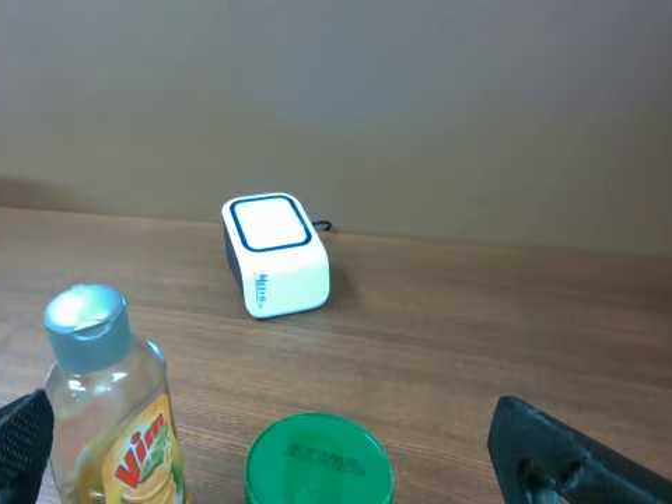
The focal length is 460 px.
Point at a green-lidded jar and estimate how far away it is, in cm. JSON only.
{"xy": [318, 462], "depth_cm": 20.4}
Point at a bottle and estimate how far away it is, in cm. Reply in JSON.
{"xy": [115, 461], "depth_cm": 19.2}
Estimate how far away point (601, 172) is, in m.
0.523
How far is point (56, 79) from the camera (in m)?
0.652
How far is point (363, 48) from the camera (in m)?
0.531
